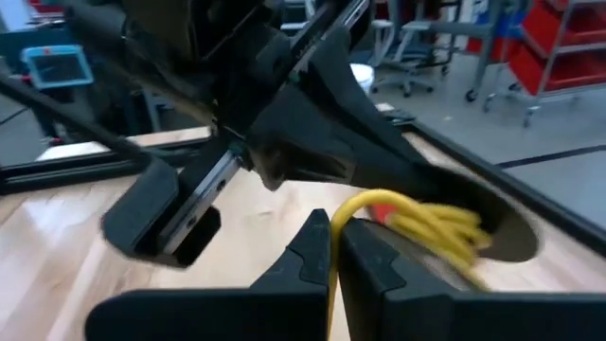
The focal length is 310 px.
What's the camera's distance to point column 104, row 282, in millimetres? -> 317 millimetres
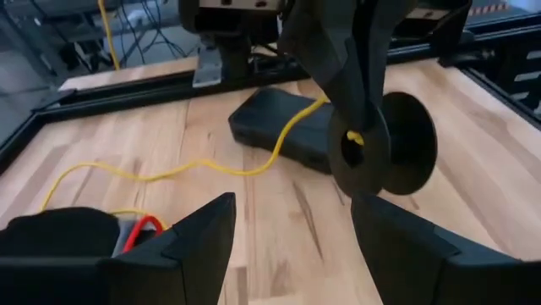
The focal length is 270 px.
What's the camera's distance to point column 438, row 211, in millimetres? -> 269 millimetres
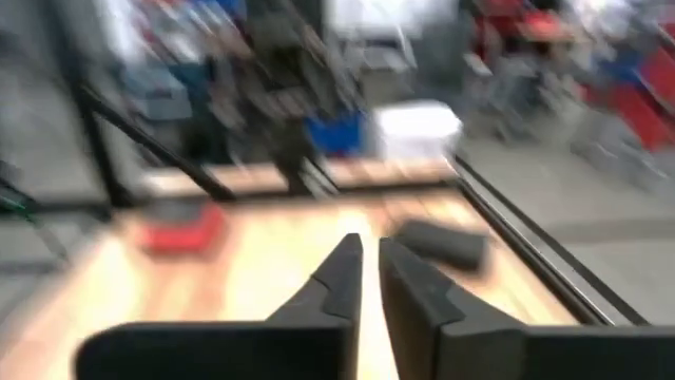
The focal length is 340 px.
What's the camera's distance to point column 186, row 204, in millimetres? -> 602 millimetres
